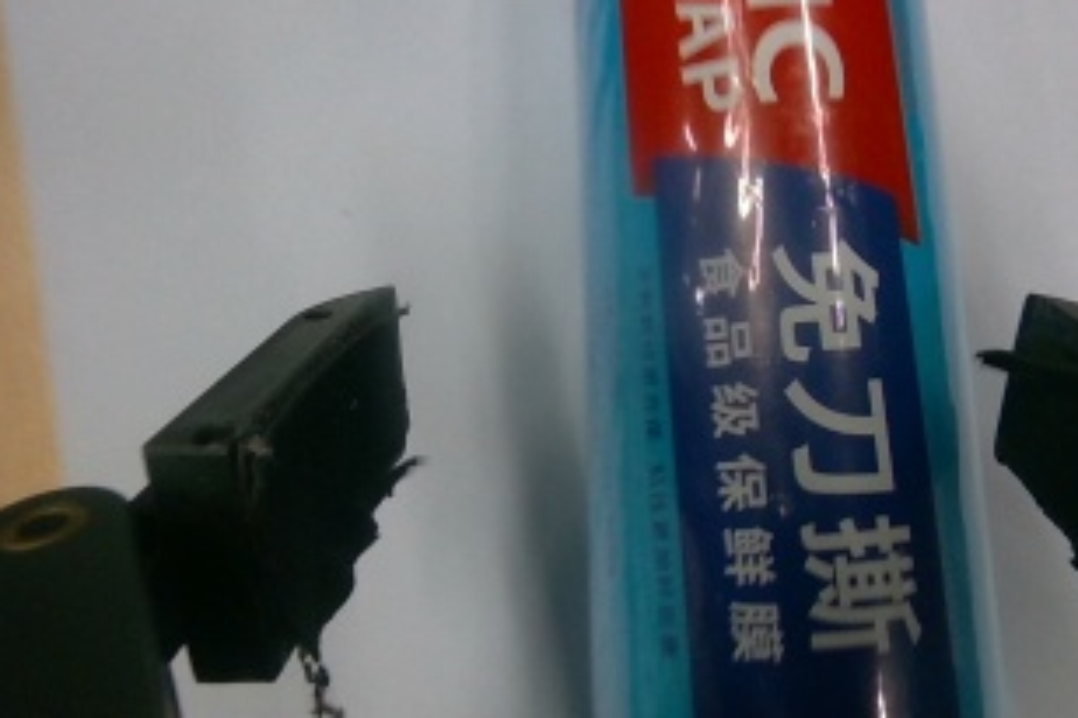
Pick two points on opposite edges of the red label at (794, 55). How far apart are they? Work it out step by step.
Real size ≈ 3.8 cm
Opposite edges: (629, 66), (894, 49)
Size in pixels = √((894 - 629)² + (66 - 49)²) = 266 px
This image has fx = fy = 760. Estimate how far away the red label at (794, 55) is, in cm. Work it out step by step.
Distance = focal length × real size / size in pixels = 760 × 3.8 / 266 = 10.9 cm
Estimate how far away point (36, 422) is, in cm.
14.1
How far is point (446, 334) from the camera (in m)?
0.15
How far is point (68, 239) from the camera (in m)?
0.15
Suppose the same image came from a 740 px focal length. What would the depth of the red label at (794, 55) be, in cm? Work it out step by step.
Distance = focal length × real size / size in pixels = 740 × 3.8 / 266 = 10.6 cm
